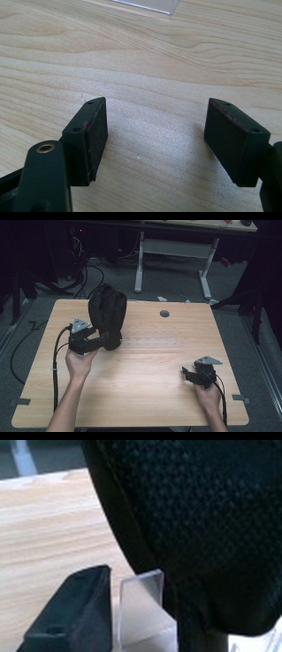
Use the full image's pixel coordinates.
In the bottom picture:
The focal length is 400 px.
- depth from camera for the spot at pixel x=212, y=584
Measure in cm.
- 8.8cm
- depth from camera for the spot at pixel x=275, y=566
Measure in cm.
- 8.3cm
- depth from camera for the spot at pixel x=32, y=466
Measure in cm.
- 161.5cm
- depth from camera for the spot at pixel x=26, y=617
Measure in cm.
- 29.1cm
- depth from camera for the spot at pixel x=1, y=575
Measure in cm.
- 32.1cm
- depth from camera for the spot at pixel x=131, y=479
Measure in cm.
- 7.3cm
